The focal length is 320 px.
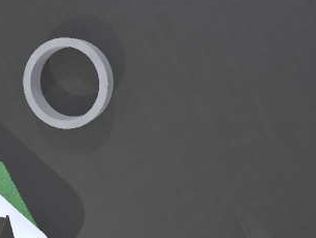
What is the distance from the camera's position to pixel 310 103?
317 mm

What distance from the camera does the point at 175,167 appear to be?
343mm

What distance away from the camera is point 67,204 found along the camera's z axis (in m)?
0.366

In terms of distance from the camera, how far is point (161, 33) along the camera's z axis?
319mm

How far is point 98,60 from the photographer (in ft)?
1.003

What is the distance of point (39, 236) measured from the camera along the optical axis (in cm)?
36.7

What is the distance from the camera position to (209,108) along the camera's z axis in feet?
1.077

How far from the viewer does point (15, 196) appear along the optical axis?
1.217ft

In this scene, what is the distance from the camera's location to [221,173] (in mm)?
340
